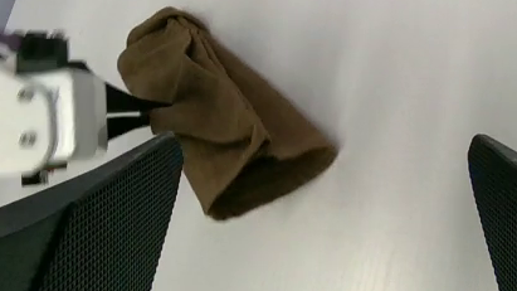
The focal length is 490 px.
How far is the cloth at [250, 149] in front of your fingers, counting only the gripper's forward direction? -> approx. 100 millimeters
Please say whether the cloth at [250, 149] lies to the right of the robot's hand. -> nope
